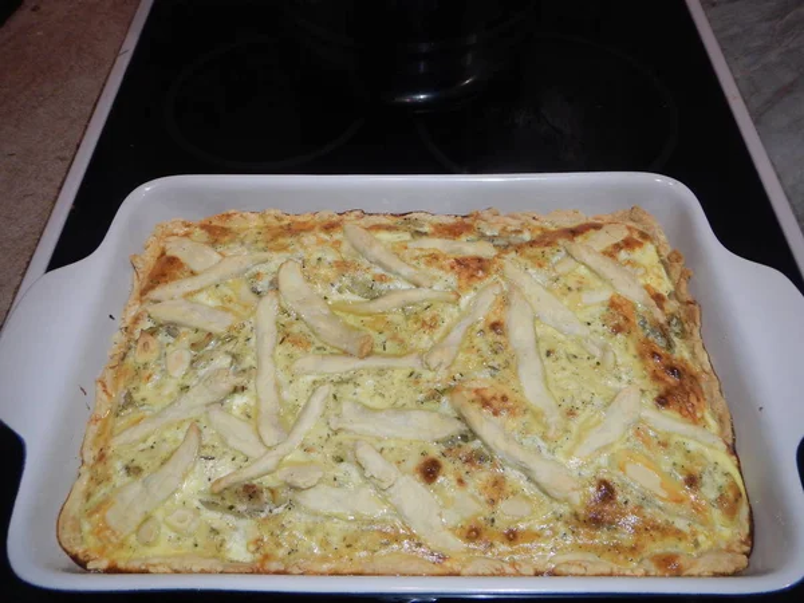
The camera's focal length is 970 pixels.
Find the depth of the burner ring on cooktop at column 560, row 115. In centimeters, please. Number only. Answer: 65.0
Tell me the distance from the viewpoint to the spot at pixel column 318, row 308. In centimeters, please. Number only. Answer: 52.3
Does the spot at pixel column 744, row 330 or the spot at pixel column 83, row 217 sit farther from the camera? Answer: spot at pixel column 83, row 217
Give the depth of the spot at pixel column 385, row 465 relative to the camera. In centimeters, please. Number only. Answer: 47.0
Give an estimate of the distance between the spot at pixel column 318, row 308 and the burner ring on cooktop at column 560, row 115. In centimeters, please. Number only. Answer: 23.5
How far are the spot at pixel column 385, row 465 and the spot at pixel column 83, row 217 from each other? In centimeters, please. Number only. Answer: 26.2
